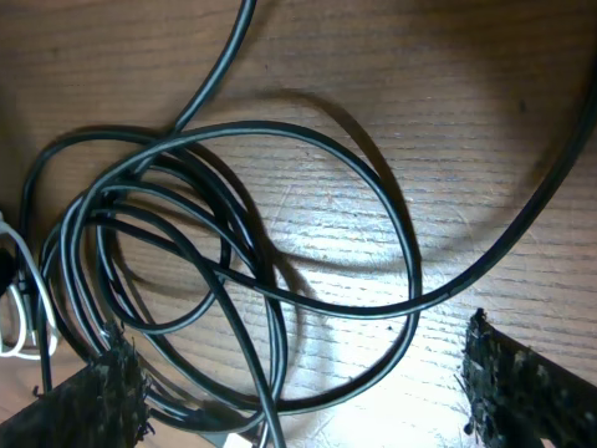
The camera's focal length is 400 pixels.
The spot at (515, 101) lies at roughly 12.4 cm from the camera.
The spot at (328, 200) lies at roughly 15.5 cm from the camera.
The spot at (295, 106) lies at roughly 14.7 cm from the camera.
